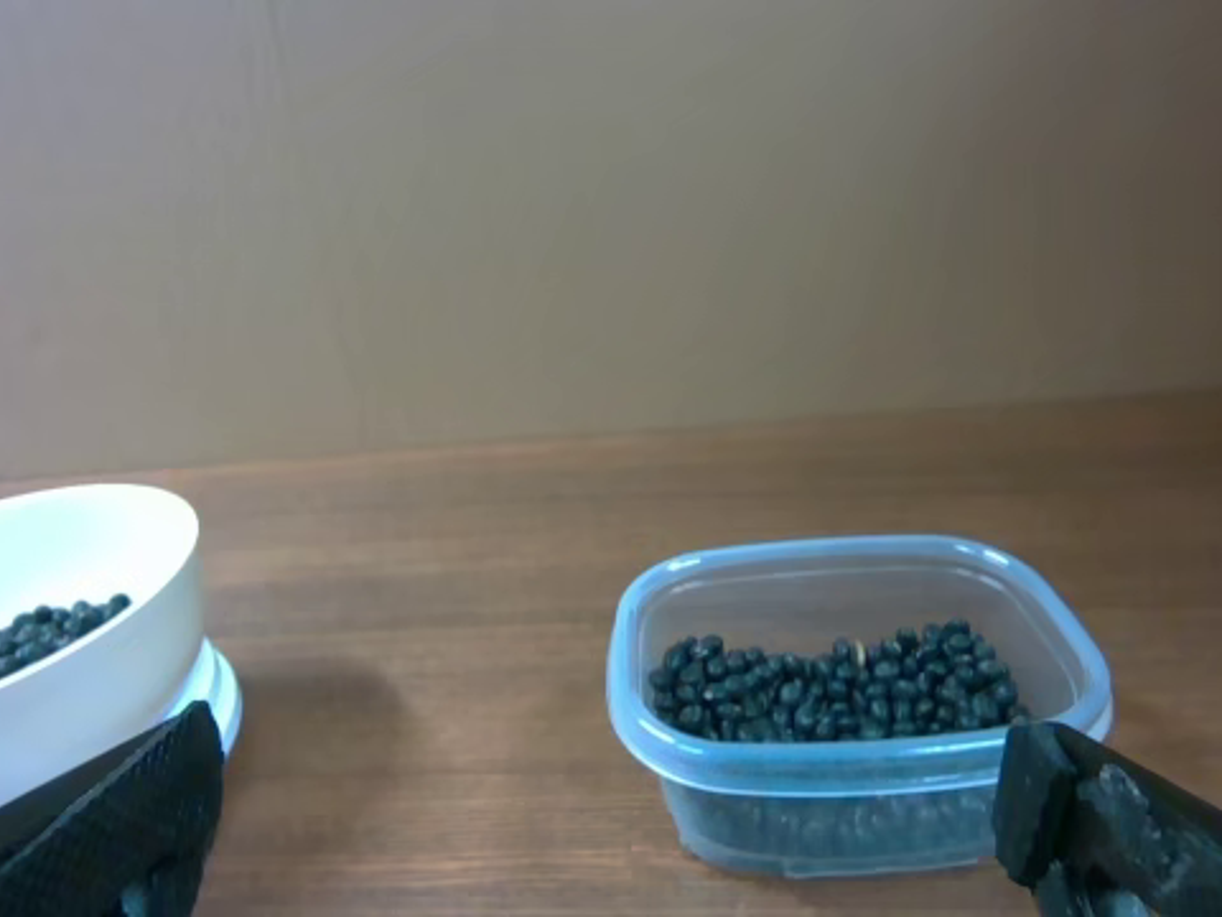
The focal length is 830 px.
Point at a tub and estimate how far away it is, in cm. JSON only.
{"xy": [861, 762], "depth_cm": 23.7}
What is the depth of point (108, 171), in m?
0.555
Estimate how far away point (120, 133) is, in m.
0.544
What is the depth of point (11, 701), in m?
0.257
